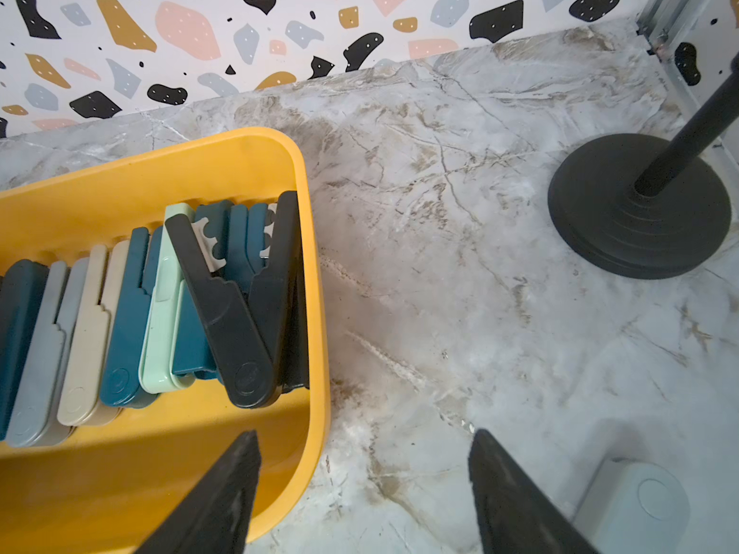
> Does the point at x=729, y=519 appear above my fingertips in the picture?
No
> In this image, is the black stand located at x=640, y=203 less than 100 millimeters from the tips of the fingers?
No
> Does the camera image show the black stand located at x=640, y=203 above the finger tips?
Yes
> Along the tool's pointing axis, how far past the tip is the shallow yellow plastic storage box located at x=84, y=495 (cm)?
7.4
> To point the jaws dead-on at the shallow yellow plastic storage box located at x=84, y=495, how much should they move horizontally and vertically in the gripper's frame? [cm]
left by 20.6, then down by 15.6
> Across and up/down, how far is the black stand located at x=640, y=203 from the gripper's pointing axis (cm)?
right by 19.6, then up by 2.3
